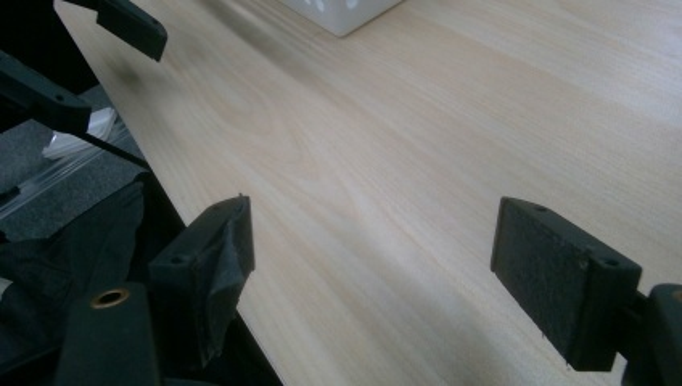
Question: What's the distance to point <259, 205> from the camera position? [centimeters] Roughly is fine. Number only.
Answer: 17

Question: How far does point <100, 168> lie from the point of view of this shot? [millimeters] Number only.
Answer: 1179

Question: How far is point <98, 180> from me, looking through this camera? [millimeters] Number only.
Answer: 1148

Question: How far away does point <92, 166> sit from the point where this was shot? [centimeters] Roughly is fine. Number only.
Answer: 119

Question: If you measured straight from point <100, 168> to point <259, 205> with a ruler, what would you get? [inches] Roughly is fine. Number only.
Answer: 50

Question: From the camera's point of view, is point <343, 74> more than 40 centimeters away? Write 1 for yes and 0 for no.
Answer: 0

